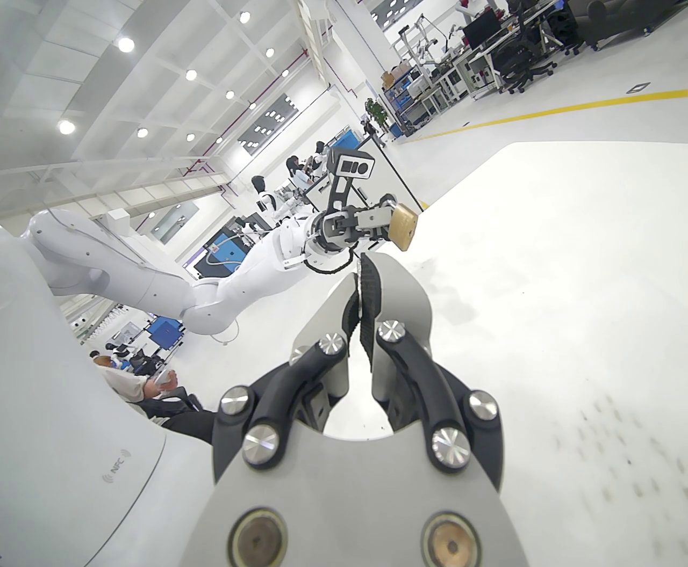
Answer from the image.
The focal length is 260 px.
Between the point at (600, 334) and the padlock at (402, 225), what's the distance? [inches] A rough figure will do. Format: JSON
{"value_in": 8}

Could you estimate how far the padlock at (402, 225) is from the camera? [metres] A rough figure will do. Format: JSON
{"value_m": 0.31}

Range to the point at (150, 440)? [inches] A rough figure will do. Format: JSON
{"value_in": 13}

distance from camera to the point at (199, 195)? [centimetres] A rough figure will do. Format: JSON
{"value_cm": 603}

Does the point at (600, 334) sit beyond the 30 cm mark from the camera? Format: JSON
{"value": false}

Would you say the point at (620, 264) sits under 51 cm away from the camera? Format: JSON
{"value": true}

